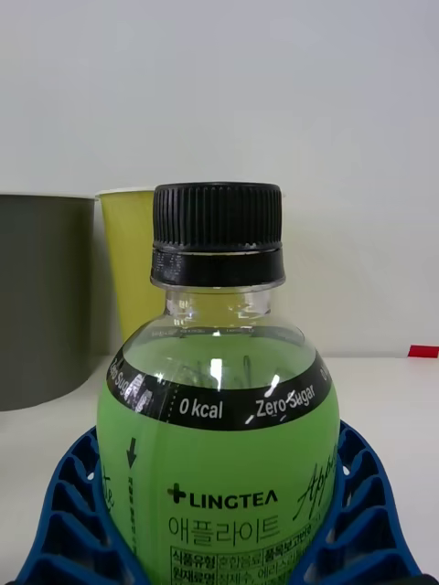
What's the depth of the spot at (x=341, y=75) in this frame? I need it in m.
0.444 metres
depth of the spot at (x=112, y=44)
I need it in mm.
435 millimetres
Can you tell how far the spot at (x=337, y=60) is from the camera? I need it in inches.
17.3 inches
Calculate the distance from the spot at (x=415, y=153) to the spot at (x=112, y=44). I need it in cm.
40.8 centimetres
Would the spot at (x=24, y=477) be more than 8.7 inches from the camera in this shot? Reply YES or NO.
YES
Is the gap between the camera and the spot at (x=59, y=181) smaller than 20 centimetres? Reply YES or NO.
NO
